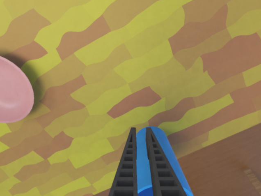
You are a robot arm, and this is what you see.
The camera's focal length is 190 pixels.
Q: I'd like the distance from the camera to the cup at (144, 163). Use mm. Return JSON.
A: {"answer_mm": 211}
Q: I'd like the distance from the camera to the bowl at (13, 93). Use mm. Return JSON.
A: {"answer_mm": 256}
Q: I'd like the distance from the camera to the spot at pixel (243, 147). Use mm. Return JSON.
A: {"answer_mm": 1229}
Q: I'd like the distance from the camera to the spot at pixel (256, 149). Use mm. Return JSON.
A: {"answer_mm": 1235}
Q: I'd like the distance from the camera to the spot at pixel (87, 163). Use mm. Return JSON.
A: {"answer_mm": 315}
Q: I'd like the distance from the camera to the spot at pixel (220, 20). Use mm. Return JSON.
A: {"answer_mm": 221}
